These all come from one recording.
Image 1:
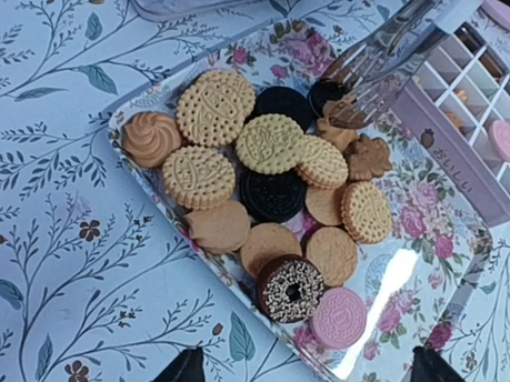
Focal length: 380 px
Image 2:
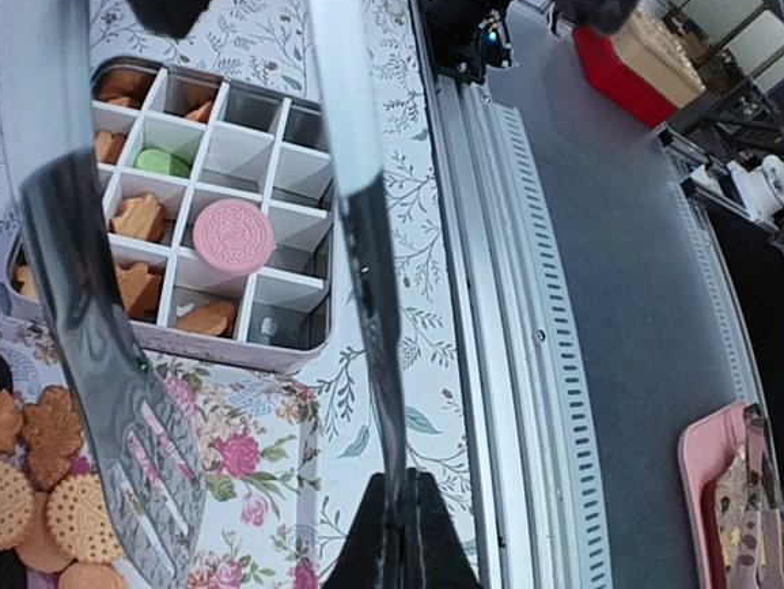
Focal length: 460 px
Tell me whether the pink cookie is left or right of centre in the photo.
Left
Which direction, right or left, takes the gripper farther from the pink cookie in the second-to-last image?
Left
